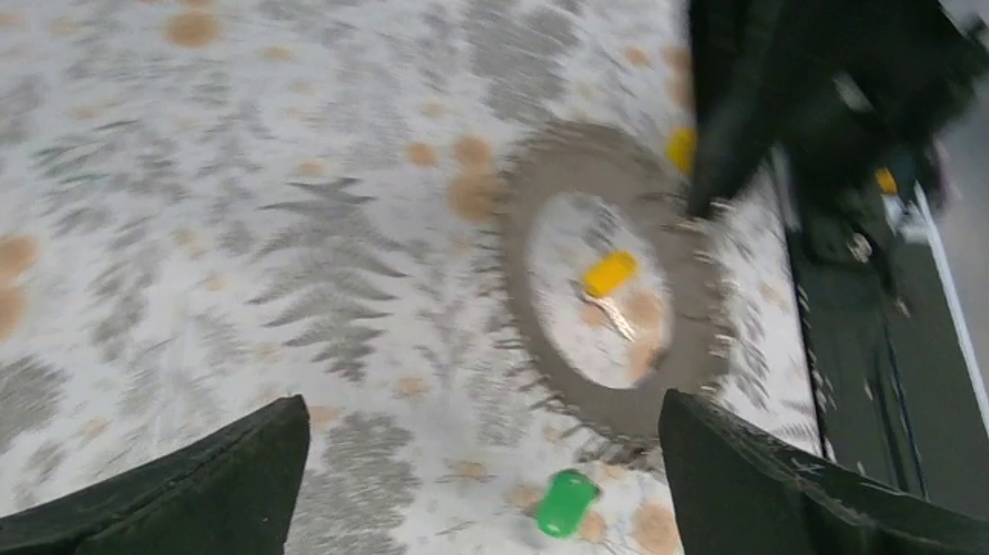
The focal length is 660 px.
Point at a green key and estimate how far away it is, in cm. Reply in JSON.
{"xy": [572, 494], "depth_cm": 34.7}
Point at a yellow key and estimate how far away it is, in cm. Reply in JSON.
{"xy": [612, 272], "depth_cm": 45.8}
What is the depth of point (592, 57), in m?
0.559
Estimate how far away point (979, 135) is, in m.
0.579
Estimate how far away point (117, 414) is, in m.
0.372
